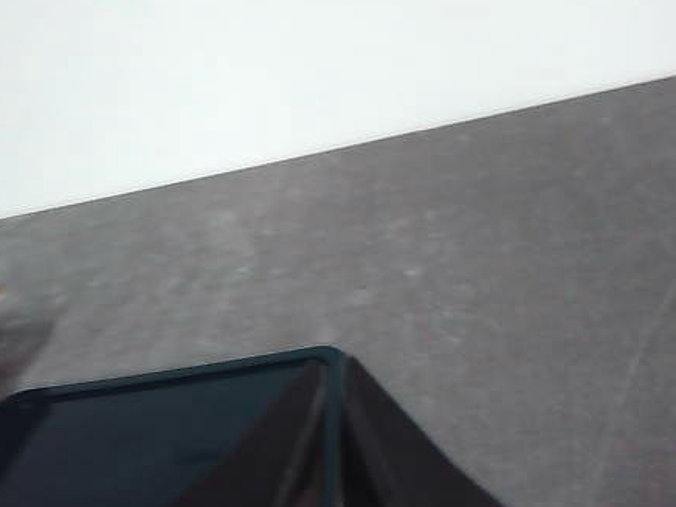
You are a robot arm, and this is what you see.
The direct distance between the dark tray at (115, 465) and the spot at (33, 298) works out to 28.4 centimetres.
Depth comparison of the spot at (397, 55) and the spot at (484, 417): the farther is the spot at (397, 55).
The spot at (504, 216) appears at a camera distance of 55.9 centimetres.
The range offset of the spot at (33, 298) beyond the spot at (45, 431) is 17.8 centimetres.
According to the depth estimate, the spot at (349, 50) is 70.2 centimetres from the camera.
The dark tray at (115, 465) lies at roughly 43.1 centimetres from the camera.
